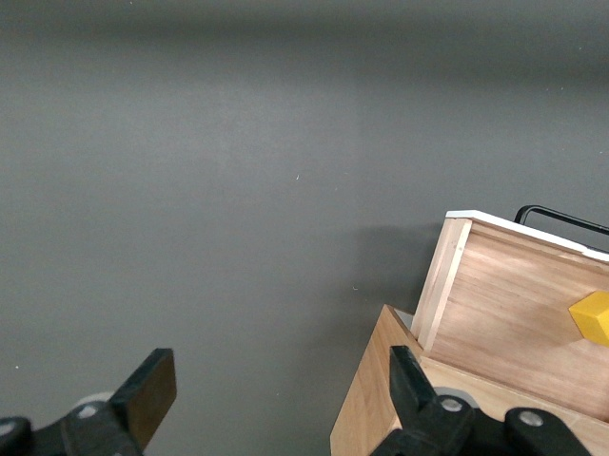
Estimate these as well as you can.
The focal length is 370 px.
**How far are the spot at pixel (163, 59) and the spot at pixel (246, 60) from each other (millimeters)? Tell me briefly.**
Approximately 132 millimetres.

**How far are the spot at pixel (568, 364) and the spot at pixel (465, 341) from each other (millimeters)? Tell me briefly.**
Approximately 143 millimetres.

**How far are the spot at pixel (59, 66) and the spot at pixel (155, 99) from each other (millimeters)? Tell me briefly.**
Approximately 160 millimetres.

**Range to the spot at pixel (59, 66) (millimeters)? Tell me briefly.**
The depth is 580 millimetres.

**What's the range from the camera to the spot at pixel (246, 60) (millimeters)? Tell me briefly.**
575 millimetres or so.

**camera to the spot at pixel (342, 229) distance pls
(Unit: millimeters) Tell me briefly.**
Around 604 millimetres.

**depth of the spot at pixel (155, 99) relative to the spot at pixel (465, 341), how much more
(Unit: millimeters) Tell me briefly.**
83 millimetres behind.

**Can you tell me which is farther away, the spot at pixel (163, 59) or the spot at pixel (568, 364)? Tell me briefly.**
The spot at pixel (163, 59) is farther.

